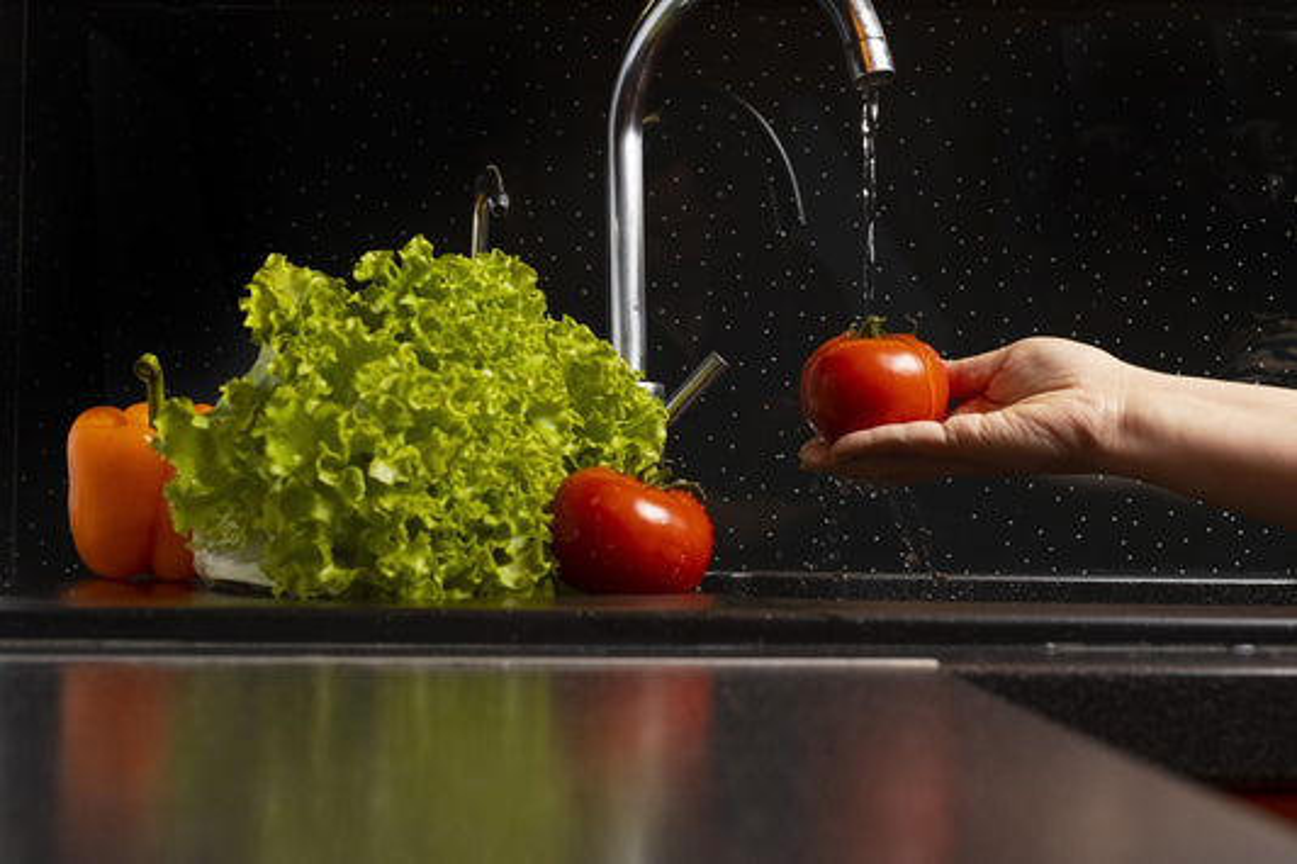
Query: Could you tell me how long the orange bell pepper is in the real world? Use a full sentence.
Result: Physically, the orange bell pepper is about 0.115 metres in length.
Query: Please tell me the depth of the orange bell pepper as seen from the camera. Use a full sentence.
Result: Relative to the camera, the orange bell pepper sits at a depth of 1.136 metres.
